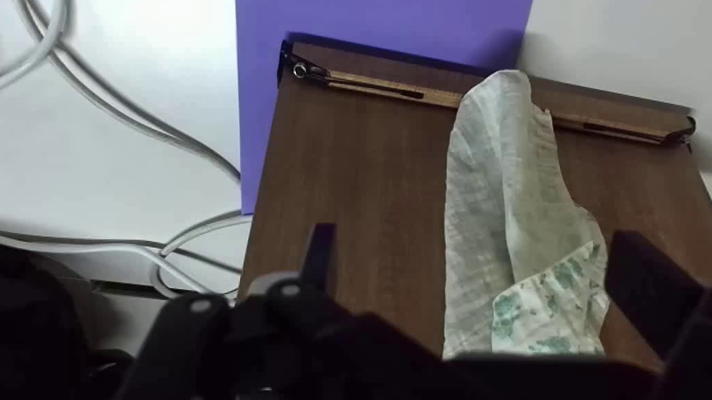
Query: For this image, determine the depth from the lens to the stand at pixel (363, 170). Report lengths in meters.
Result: 0.392 m or so.
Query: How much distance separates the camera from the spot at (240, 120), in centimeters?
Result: 49.7 cm from the camera.
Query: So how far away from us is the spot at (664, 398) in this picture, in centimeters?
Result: Maybe 7.4 cm.
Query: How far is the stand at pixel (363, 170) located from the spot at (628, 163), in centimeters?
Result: I'd say 25.0 cm.
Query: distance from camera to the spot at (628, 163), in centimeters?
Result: Looks like 44.9 cm.
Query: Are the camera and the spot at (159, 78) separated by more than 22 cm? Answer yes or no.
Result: yes
